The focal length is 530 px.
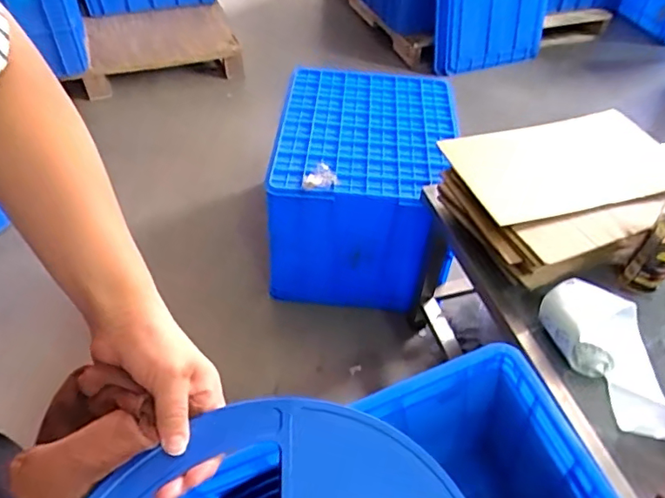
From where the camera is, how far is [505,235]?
2.788 feet

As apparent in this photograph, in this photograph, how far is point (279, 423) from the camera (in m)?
0.38

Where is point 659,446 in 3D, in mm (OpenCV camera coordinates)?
(464, 280, 745)

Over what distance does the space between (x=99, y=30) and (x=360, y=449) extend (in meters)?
2.26

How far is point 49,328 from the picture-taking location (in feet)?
5.21

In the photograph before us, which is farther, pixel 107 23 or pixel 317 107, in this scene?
pixel 107 23

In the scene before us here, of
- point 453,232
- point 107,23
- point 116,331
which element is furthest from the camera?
point 107,23

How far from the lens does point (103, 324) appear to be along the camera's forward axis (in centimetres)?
37.7

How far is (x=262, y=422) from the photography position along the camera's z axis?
383 millimetres

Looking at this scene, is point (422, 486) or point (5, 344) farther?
point (5, 344)

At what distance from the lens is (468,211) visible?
0.93 metres

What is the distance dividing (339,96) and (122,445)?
1.23 meters

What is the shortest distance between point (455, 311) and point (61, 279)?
43.19 inches

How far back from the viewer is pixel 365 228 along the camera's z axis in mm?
1165

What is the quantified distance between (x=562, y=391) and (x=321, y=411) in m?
0.57

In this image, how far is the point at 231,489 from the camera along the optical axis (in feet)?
2.54

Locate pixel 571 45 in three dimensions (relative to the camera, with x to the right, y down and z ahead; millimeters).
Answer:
(1070, -911, 2354)

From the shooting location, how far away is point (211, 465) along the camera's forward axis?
1.201ft

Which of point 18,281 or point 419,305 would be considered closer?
point 419,305

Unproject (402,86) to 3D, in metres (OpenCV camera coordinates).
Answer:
(0.195, -0.451, 1.461)

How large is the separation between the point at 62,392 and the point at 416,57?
6.944 feet

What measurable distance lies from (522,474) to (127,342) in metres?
0.81

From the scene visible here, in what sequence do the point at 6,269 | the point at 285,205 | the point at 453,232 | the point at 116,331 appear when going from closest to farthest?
the point at 116,331 → the point at 453,232 → the point at 285,205 → the point at 6,269
